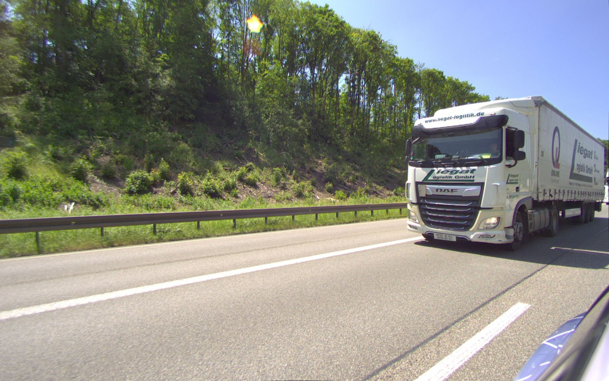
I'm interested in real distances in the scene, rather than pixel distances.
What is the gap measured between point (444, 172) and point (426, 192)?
69 centimetres

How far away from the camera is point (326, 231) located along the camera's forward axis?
425 inches

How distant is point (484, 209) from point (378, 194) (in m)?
26.6

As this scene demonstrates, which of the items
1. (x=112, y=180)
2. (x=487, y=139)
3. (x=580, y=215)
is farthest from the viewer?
(x=112, y=180)

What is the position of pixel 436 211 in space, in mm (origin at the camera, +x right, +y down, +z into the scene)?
(3604, 629, 8309)

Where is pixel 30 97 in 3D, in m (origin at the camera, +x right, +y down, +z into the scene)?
(-20.80, -6.63, 24.28)

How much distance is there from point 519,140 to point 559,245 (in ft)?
11.6

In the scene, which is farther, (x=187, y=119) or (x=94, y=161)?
(x=187, y=119)

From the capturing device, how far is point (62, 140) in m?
21.4

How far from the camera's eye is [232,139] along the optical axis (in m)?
35.0

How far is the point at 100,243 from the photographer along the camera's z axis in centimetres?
787

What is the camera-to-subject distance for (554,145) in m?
9.74

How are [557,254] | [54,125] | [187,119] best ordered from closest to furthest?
[557,254], [54,125], [187,119]

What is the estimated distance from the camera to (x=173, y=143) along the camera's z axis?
1083 inches

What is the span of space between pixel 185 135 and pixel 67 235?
24646mm

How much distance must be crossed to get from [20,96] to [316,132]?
118 ft

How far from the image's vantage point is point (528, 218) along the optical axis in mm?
8300

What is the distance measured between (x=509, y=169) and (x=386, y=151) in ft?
163

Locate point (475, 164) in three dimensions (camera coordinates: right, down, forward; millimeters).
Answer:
(4172, -507, 7479)

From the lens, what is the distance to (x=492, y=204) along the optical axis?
7230mm

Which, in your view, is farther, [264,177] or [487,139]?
[264,177]

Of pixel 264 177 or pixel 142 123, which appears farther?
pixel 142 123

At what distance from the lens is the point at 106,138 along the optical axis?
24.6 m
